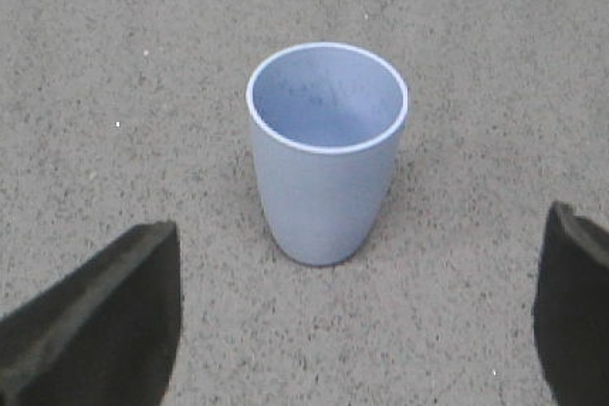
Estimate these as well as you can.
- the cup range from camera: 38 cm
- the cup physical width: 7 cm
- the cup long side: 12 cm
